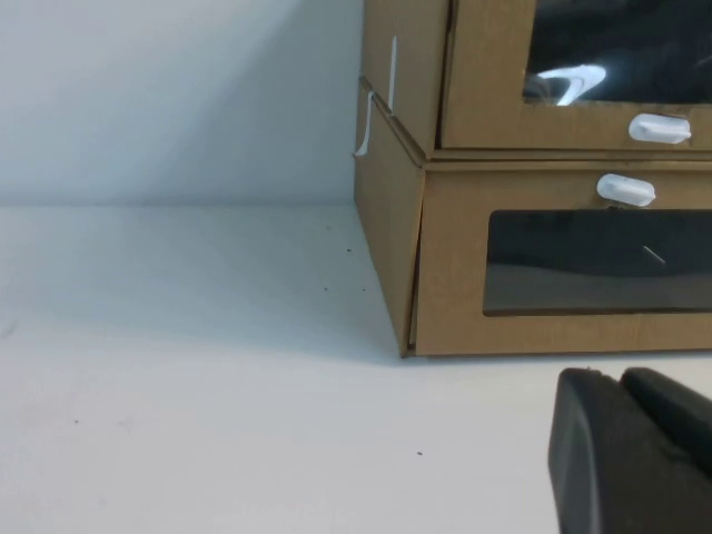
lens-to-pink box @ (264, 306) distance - Not in this picture.
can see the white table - True.
